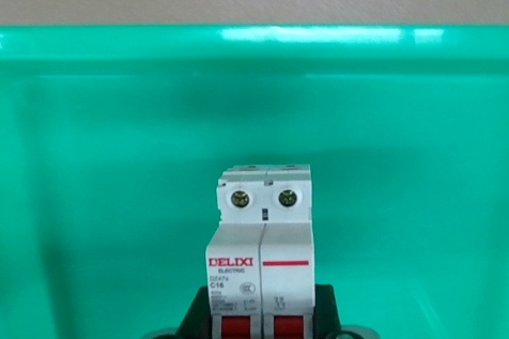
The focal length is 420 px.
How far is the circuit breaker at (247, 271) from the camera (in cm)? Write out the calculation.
True span ≈ 3.6 cm
Endpoints: (207, 273), (314, 270)
Span in the image = √((314 − 207)² + (273 − 270)²) = 107 px
Distance = focal length × true span ÷ span in the image = 420 × 3.6 ÷ 107 = 14.1 cm
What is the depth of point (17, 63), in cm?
19.5
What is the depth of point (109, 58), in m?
0.19
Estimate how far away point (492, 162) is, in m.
0.23
